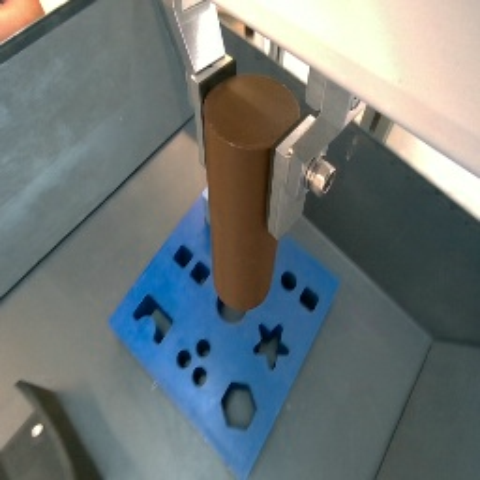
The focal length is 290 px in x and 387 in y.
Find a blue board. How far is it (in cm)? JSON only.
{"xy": [233, 383], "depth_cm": 36.8}
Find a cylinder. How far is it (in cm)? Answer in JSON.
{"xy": [246, 117], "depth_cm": 12.1}
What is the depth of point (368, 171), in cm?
39.8
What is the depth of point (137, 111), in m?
0.54
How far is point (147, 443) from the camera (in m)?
0.38
